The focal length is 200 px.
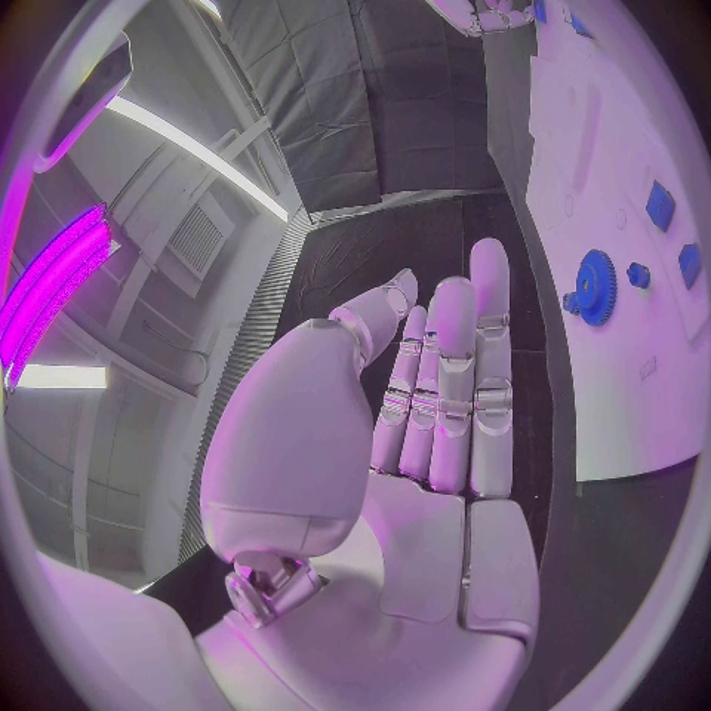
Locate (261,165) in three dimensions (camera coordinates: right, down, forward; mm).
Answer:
(-1376, -2161, 2135)

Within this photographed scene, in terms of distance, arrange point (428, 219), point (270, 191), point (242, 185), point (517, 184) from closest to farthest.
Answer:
point (517, 184) → point (428, 219) → point (242, 185) → point (270, 191)

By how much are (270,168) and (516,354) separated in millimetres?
3218

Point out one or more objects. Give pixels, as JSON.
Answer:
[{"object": "blue gear", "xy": [594, 286]}]

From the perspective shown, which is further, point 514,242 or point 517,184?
point 514,242

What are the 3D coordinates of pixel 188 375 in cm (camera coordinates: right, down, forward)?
(-124.0, 10.5, 114.9)

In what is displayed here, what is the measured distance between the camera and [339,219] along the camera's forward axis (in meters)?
1.339

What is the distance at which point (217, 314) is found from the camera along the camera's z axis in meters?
1.334

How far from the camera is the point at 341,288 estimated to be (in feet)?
3.531

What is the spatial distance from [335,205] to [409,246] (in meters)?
0.639

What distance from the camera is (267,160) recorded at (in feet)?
7.095

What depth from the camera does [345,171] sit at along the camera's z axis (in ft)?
3.536

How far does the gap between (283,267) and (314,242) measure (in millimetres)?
273

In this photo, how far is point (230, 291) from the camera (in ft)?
4.702

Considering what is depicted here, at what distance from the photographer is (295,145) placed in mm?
966

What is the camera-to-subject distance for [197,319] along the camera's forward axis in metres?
1.212

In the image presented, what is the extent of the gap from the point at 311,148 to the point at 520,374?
1.491 m

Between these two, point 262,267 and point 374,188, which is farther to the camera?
point 262,267
